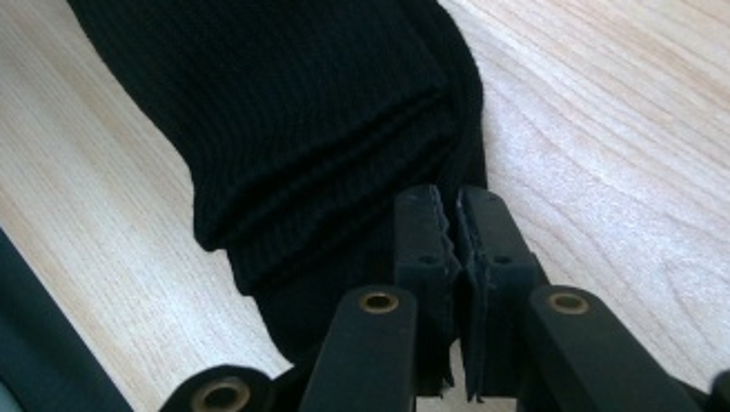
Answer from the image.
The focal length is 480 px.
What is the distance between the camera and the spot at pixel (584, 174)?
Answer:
That's 121 mm.
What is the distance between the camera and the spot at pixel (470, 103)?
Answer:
Around 112 mm.
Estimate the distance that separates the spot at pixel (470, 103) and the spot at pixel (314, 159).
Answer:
roughly 39 mm
